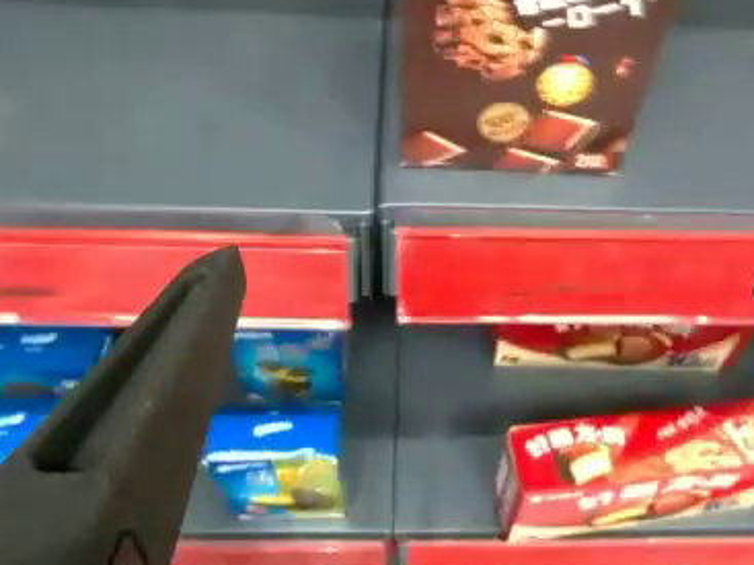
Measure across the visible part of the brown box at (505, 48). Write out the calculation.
True span ≈ 8.8 cm
Edges: (403, 48), (658, 48)
Span in pixels = 658 − 403 = 255 px
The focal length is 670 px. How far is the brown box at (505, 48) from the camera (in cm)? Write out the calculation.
Depth = focal length × true span / span in pixels = 670 × 8.8 / 255 = 23.1 cm
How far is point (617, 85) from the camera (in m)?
0.24
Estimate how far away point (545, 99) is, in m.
0.25
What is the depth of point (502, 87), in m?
0.24
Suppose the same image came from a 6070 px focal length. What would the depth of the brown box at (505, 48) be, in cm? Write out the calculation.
Depth = focal length × true span / span in pixels = 6070 × 8.8 / 255 = 209.5 cm
